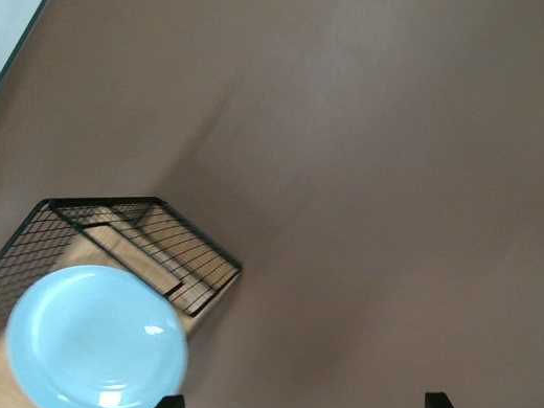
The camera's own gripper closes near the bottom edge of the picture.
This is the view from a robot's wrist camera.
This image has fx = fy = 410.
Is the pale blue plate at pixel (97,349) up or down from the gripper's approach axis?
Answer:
Down
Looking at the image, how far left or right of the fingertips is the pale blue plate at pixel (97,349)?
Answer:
Left: 0.243 m
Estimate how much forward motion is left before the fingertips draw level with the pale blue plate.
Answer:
0.271 m
